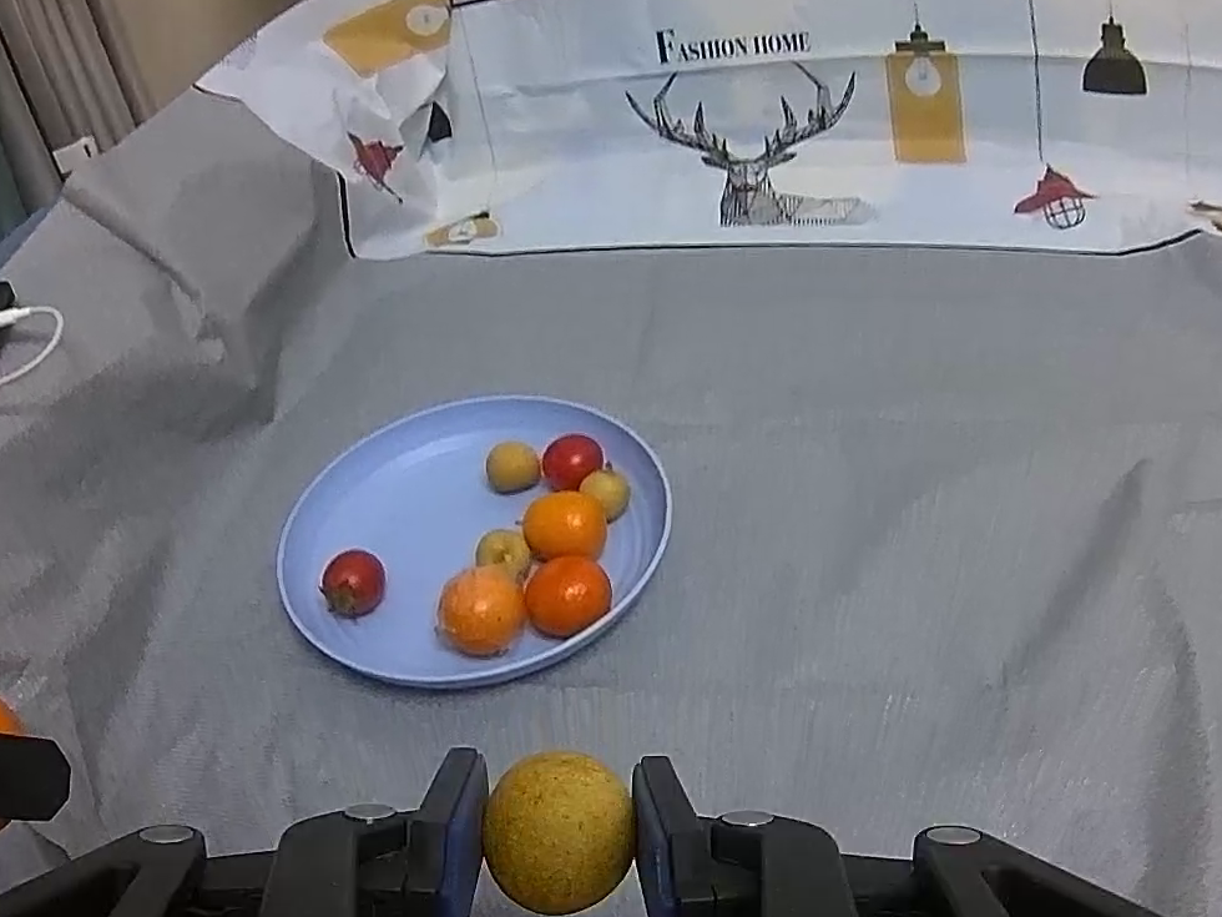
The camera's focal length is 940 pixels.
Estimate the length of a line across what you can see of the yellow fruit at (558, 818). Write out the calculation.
Physical span ≈ 2.3 cm
Opposite edges: (558, 751), (558, 915)
Apparent span = 915 - 751 = 164 px
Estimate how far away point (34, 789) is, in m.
0.179
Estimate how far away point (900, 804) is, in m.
0.336
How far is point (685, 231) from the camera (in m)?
0.685
